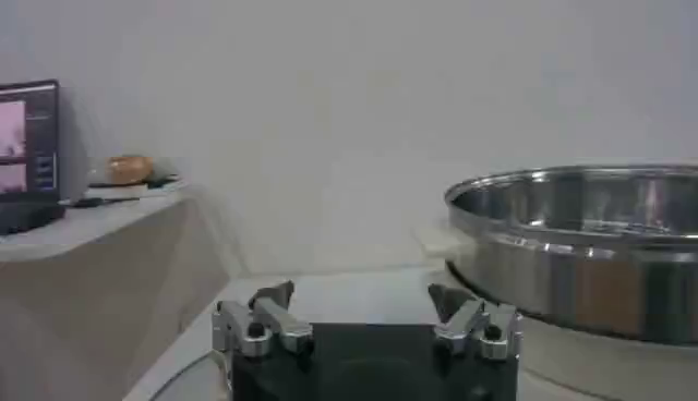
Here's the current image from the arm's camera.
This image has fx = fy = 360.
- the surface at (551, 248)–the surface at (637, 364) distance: 88 mm
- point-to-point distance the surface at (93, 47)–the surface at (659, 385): 992 mm
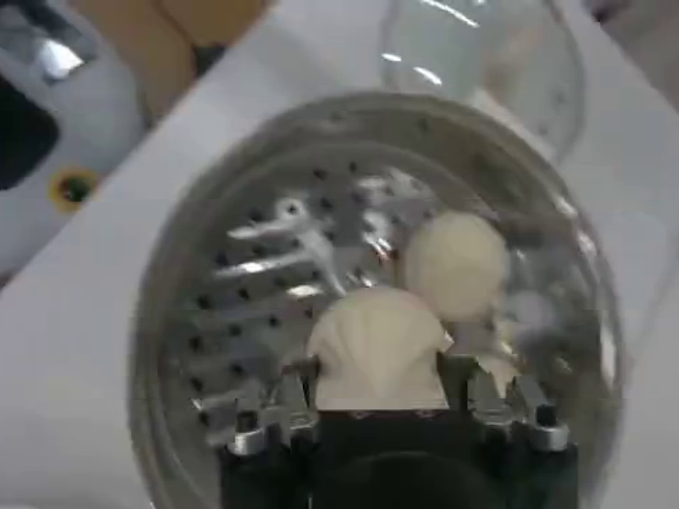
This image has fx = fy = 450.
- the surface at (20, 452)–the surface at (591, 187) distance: 672 mm
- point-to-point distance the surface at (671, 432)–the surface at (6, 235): 1037 mm
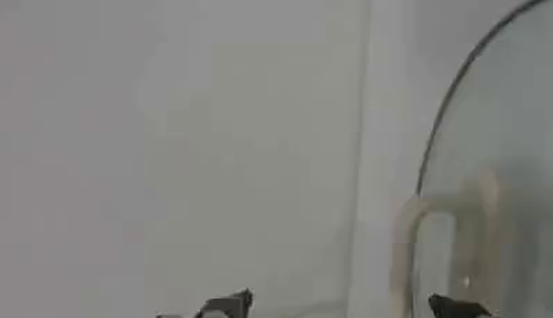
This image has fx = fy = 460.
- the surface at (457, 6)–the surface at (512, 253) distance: 183 mm
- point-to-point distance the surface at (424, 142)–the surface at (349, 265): 277 mm
